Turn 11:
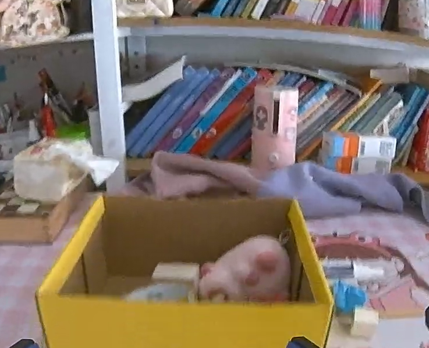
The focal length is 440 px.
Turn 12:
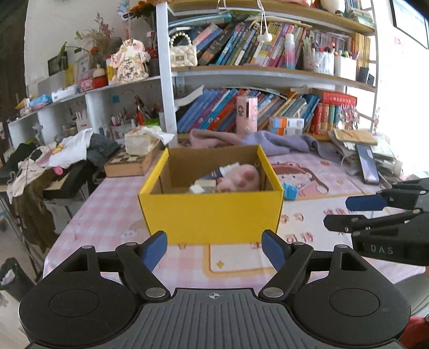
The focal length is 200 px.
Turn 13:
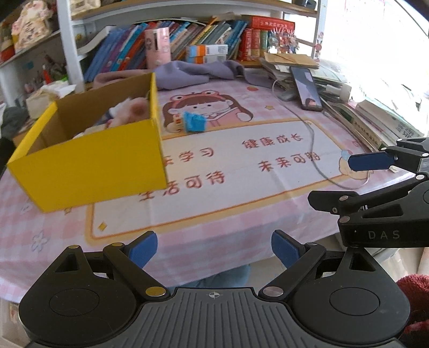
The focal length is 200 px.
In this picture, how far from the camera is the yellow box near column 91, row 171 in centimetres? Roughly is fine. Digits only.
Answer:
22
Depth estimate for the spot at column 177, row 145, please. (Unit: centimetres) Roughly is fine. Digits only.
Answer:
36
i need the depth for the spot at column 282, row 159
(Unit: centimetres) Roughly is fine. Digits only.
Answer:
34
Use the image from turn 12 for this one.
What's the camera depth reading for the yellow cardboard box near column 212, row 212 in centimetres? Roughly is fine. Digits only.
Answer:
32
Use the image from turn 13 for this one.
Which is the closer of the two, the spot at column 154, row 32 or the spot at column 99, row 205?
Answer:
spot at column 99, row 205
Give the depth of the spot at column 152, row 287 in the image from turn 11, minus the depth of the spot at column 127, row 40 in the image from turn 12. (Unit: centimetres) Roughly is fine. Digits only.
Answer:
-11
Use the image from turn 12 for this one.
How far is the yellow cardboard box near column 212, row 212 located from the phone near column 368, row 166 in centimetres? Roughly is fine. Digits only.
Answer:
58
